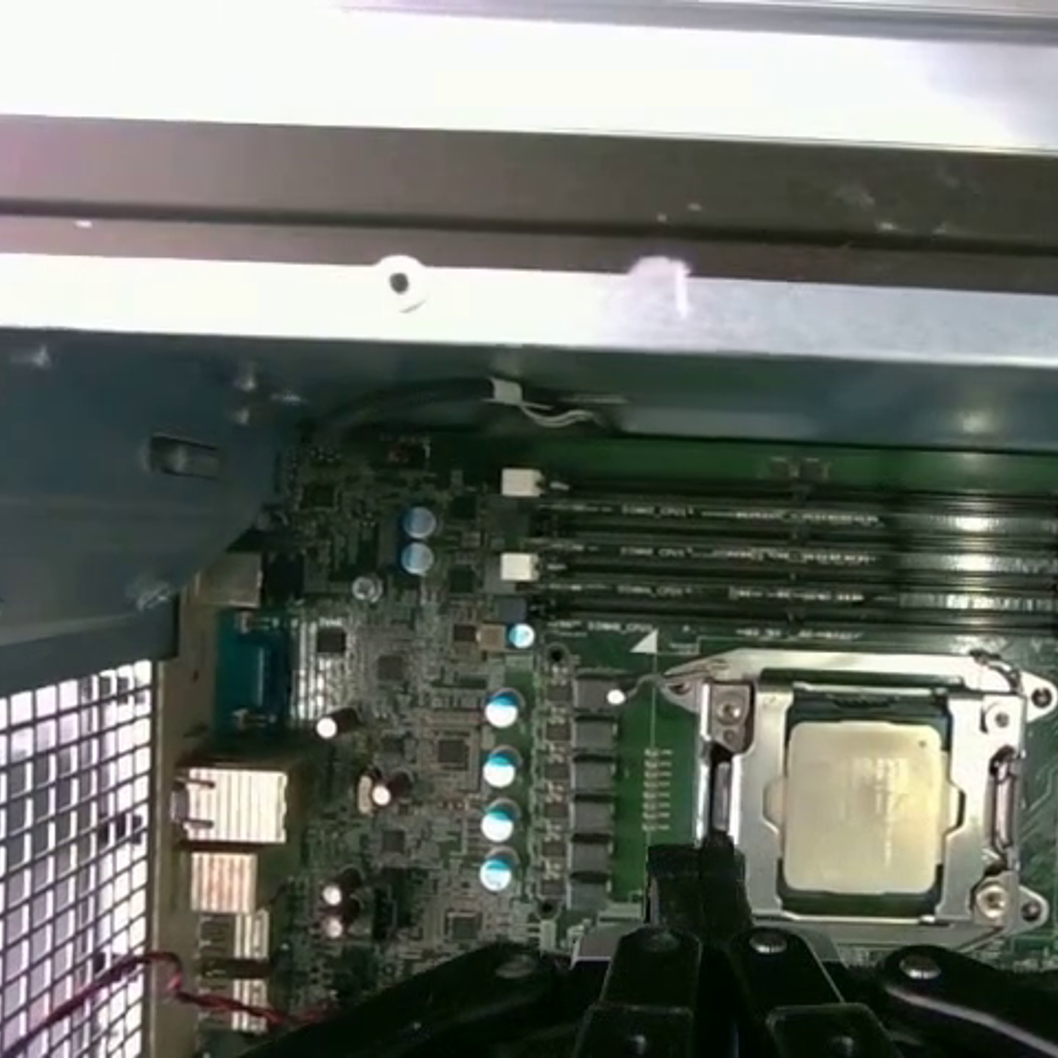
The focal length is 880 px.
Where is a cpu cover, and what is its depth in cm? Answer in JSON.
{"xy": [992, 801], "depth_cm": 22.0}
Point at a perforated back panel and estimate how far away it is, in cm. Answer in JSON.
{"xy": [40, 862], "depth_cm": 15.4}
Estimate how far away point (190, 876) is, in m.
0.198
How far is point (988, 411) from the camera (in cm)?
17.6
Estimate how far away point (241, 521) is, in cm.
17.4
